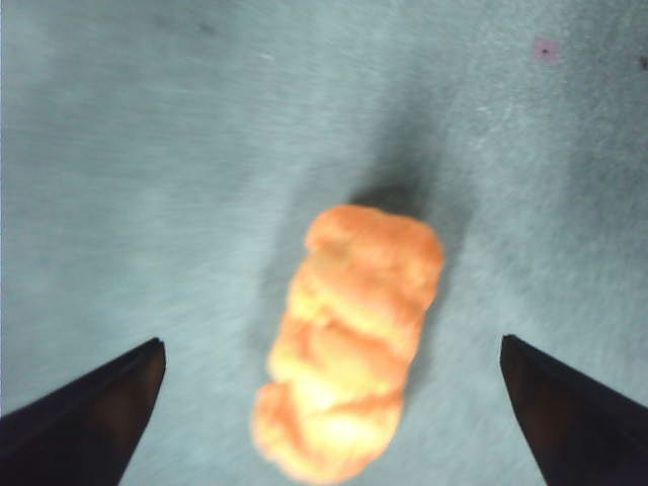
The z-distance from the camera to the golden-orange bread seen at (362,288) is 0.157 metres.
Lining my fingers up with the golden-orange bread takes a sideways move of 0.010 metres right.
